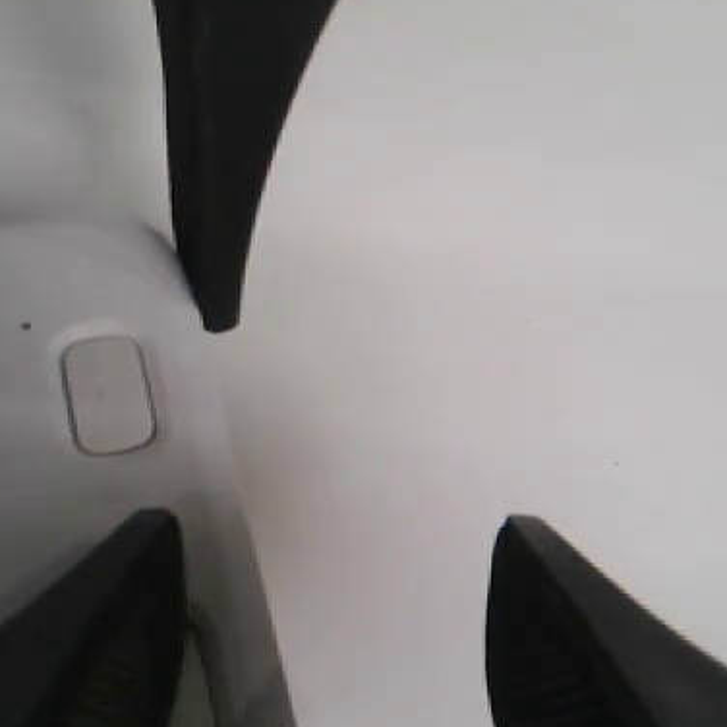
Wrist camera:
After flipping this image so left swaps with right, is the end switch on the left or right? Right.
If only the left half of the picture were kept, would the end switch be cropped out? No.
